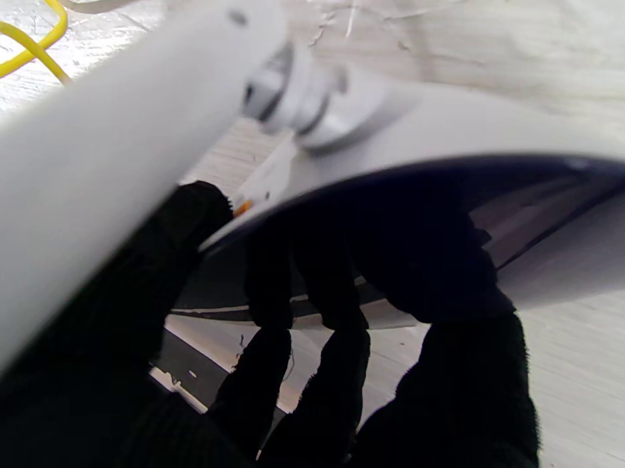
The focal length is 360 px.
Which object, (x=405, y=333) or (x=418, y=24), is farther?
(x=405, y=333)

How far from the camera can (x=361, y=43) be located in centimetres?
12.3

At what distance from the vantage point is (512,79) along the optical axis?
11.1cm

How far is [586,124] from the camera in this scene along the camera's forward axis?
0.362ft

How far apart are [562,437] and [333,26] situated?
9.42 inches

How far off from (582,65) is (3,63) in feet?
1.085

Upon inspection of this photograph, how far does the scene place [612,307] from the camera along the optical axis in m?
0.143

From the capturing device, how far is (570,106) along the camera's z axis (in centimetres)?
10.9

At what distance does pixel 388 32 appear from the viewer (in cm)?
11.7

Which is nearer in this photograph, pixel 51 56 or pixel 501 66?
pixel 501 66

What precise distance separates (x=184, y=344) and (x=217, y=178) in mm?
335

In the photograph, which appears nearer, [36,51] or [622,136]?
[622,136]

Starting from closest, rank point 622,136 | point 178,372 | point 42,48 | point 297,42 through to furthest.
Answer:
point 622,136
point 297,42
point 42,48
point 178,372

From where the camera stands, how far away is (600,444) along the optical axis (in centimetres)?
19.7

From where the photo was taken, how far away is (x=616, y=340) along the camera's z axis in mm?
152

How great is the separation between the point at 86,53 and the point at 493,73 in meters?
0.204

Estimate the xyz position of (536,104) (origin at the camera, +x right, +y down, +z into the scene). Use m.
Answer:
(0.066, -0.039, 0.113)

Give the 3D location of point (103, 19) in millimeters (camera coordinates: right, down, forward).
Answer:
(-105, -108, 167)

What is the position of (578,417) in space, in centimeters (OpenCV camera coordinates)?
(13.3, 9.3, 19.1)

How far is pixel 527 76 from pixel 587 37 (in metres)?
0.015

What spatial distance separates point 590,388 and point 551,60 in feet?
0.494

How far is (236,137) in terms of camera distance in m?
0.176

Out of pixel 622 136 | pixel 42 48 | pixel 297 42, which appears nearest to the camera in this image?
pixel 622 136
